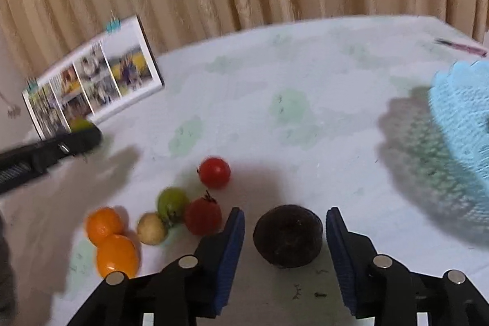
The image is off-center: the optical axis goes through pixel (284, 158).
**Question:** I need the 3D location of the oranges in the camera's coordinate frame (x right, y down, z forward). What is it in centimeters?
**Answer:** (-12.1, 7.6, 14.5)

